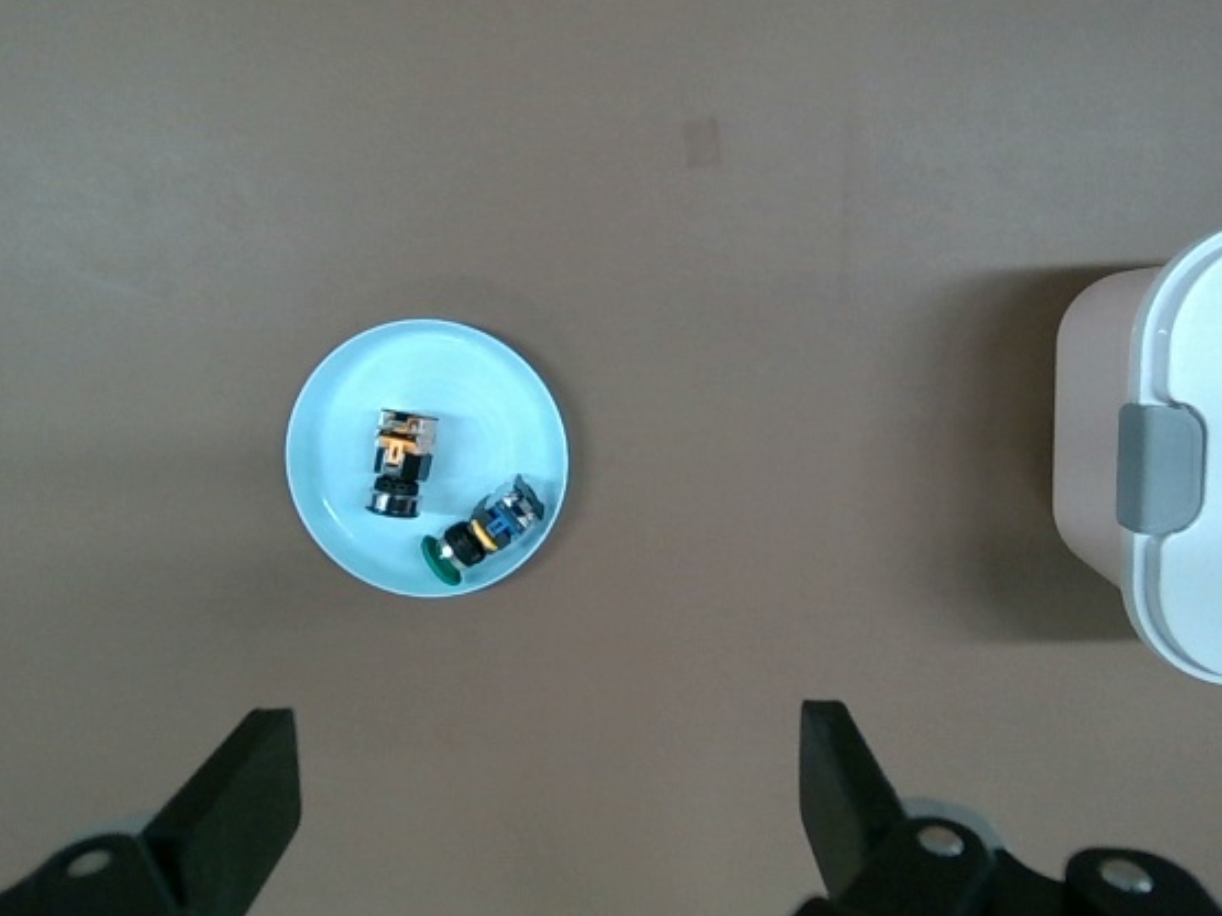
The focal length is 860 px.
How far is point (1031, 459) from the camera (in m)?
0.568
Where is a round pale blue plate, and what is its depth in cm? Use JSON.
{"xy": [448, 371], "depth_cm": 56.6}
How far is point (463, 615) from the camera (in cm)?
58.9
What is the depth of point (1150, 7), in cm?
53.2
